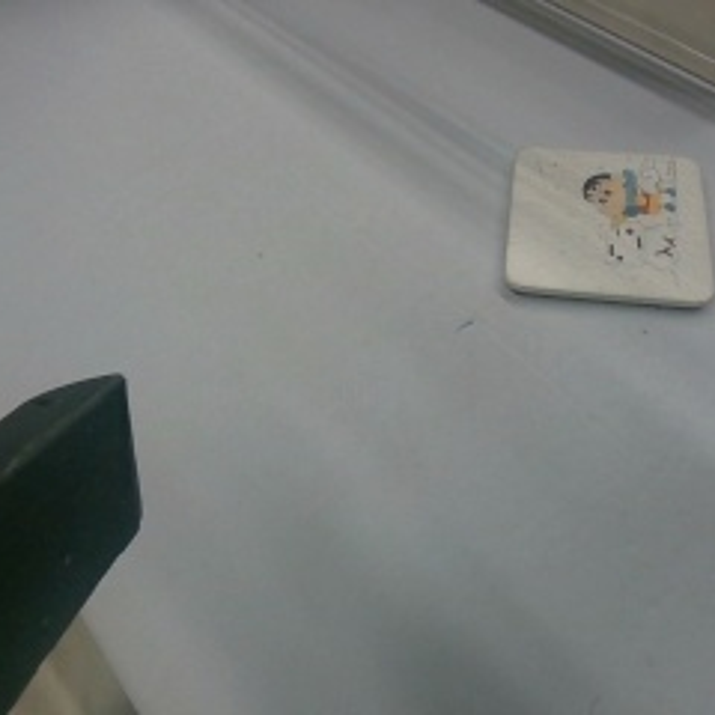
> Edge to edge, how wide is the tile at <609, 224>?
I'd say 5.7 cm.
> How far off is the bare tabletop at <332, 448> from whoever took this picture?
Estimated at 16.7 cm.
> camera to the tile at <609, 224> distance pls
Looks like 19.3 cm.
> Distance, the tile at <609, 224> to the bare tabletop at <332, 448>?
I'd say 10.6 cm.
